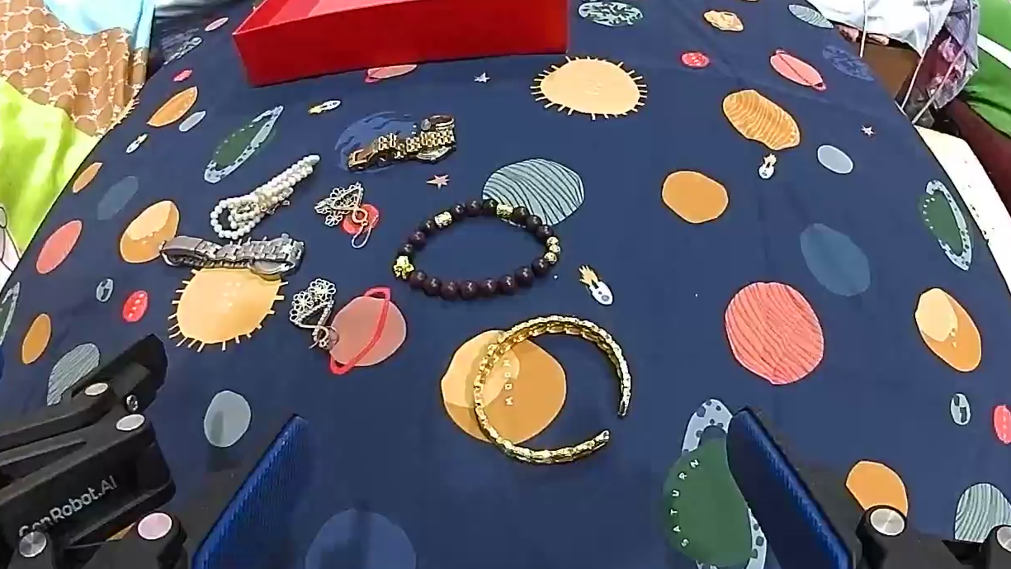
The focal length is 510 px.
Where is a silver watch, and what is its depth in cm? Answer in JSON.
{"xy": [231, 253], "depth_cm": 23.5}
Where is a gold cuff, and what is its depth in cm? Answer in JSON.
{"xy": [553, 389], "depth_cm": 18.8}
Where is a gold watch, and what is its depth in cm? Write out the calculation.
Pixel: (404, 145)
Edges: (350, 170), (454, 131)
Span in pixels = sqrt((454 - 350)^2 + (170 - 131)^2) = 111 px
Actual span: about 6.1 cm
Distance = focal length * actual span / span in pixels = 510 * 6.1 / 111 = 28.0 cm
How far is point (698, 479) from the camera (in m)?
0.164
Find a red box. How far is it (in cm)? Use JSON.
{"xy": [421, 1], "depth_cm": 28.9}
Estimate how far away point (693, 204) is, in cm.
24.1
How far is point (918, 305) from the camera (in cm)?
19.8
